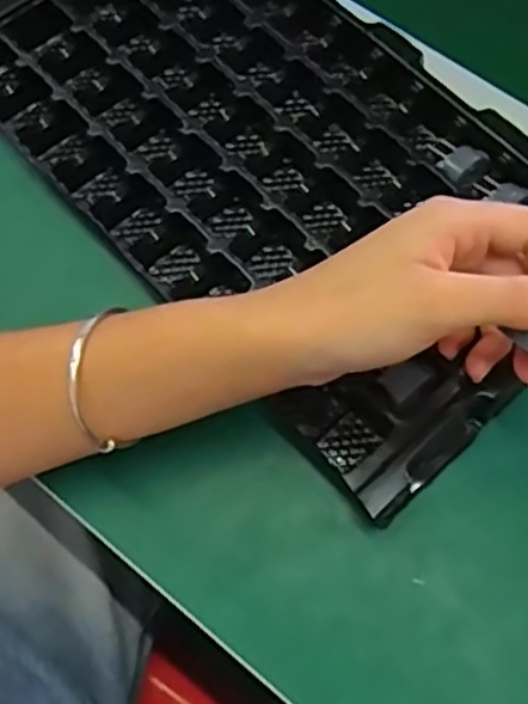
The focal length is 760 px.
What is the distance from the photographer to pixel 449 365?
358mm

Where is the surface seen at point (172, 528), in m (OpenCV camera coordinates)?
(-0.041, 0.081, 0.359)

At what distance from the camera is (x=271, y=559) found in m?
0.35

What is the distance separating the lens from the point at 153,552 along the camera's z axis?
1.168 feet

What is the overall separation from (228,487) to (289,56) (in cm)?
24.2

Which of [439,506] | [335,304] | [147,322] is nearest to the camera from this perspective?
[335,304]

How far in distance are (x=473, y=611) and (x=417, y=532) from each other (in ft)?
0.14

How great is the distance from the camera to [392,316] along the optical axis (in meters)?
0.29

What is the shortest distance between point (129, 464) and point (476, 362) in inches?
6.53

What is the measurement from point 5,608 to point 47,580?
28 millimetres

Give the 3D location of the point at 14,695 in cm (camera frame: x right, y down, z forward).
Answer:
(-13.7, 19.1, 44.5)

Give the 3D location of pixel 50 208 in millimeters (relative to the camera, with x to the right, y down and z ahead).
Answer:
(-116, -79, 432)

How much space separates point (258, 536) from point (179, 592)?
43mm

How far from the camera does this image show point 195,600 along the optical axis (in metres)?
0.35

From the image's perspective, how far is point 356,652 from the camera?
338 millimetres

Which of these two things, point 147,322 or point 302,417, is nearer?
point 147,322

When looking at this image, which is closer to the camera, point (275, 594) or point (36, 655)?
point (275, 594)

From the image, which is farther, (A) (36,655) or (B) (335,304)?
(A) (36,655)

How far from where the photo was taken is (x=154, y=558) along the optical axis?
0.35 metres

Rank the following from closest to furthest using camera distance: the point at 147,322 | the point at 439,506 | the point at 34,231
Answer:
the point at 147,322 < the point at 439,506 < the point at 34,231

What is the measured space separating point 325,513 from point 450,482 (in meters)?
0.06

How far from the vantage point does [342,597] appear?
348 millimetres

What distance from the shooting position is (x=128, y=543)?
357 mm
